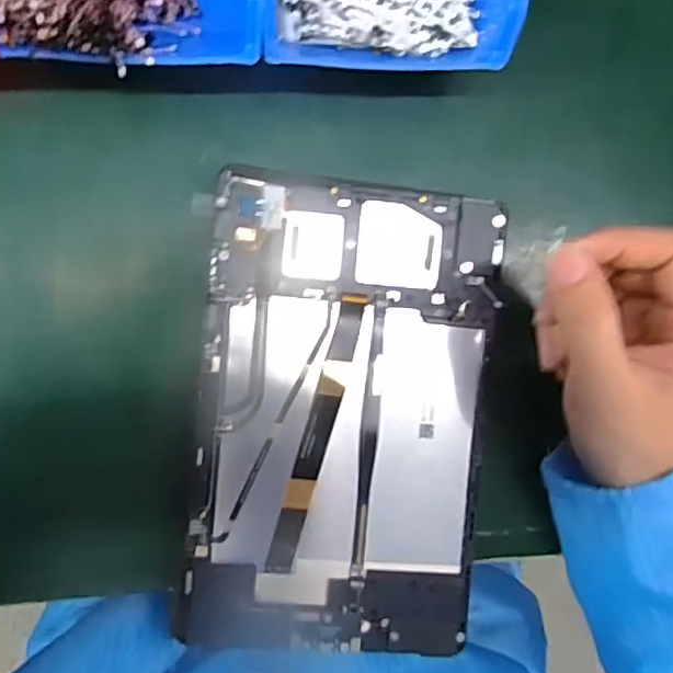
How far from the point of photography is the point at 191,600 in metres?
0.327

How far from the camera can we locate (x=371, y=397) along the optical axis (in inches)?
13.26

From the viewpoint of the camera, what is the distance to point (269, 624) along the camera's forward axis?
333mm

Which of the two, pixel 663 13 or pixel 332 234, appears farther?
pixel 663 13

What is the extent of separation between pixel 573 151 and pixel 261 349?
206 millimetres

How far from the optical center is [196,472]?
32.8cm

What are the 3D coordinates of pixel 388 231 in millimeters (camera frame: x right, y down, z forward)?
(27, -55, 340)

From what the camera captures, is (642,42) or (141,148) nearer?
(141,148)

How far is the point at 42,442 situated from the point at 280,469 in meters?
0.130

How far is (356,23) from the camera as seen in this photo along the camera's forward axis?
13.31 inches

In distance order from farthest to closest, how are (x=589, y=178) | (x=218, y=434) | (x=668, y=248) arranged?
(x=589, y=178)
(x=218, y=434)
(x=668, y=248)

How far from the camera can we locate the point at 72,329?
1.139ft

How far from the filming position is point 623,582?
33.4cm

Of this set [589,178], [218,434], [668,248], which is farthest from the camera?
[589,178]

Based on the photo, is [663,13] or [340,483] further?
[663,13]

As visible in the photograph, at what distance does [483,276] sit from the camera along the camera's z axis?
0.345m

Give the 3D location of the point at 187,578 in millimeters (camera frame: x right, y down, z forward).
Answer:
(-76, 124, 328)

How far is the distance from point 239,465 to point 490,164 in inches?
8.43

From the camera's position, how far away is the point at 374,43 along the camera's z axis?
33.8 cm

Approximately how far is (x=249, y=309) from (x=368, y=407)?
3.14 inches

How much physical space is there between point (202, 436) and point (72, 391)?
0.080 metres

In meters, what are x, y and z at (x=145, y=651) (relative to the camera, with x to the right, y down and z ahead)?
(-0.101, 0.167, 0.338)

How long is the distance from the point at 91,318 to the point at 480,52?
0.823ft
